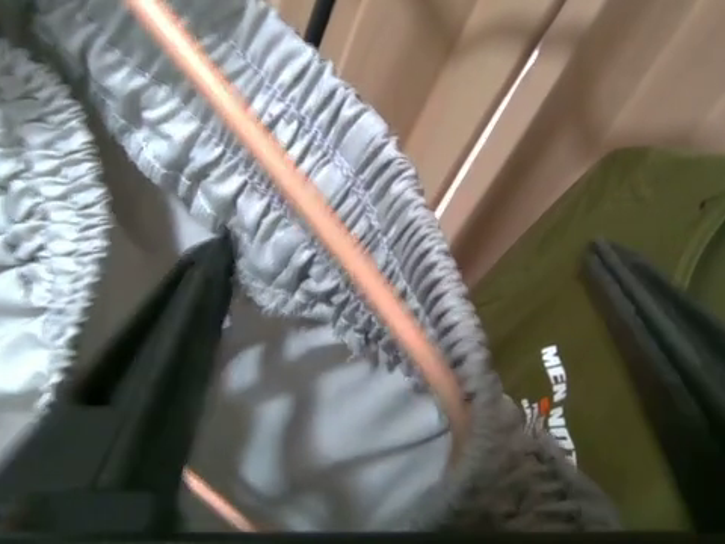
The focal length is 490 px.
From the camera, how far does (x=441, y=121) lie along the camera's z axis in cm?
61.1

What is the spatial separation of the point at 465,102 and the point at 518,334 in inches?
11.15

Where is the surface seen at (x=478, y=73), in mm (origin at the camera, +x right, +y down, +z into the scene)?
(134, -230, 562)

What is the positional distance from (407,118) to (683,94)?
0.310m

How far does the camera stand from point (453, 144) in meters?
0.618

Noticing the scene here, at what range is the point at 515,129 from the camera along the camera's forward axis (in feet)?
1.881

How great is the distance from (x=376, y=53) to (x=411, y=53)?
0.059m

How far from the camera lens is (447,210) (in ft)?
2.176

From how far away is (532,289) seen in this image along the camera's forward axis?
517mm

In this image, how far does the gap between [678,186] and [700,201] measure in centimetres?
3.2

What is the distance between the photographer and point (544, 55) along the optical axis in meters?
0.528

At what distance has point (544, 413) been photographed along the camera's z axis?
41.5cm

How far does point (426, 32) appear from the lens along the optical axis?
1.936ft

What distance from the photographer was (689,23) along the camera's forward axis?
44.1 centimetres

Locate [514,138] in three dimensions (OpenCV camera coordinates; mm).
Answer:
(181, -159, 577)

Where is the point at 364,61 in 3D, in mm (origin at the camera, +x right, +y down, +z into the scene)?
(4, -286, 664)
